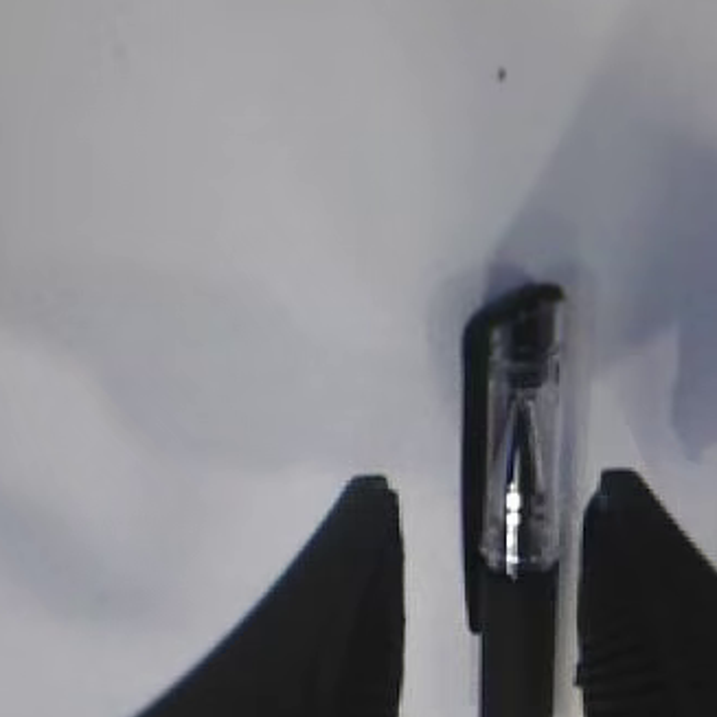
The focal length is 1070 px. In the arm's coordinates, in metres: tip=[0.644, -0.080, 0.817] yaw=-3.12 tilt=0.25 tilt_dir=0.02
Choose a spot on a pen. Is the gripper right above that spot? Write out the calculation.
Pen: at (516, 408)
Going straight down, the gripper lands at: (514, 423)
Offset right in the picture: about 0.000 m
Offset up in the picture: about 0.002 m
Picture right, in the arm's axes = (cos(yaw), sin(yaw)) = (cos(-3.12), sin(-3.12)) = (-1.000, -0.022)
Picture up, in the arm's axes = (-sin(yaw), cos(yaw)) = (0.022, -1.000)
Move = offset right * picture right + offset up * picture up = 0.000 * (-1.000, -0.022) + 0.002 * (0.022, -1.000) = (0.000, -0.002) m
Goal = tip + move = (0.644, -0.080) + (0.000, -0.002) = (0.644, -0.082) m
Length of the move = sqrt(0.000^2 + (-0.002)^2) = 0.002 m
Lined up (within 0.02 m)? 0.002 < 0.02, so yes
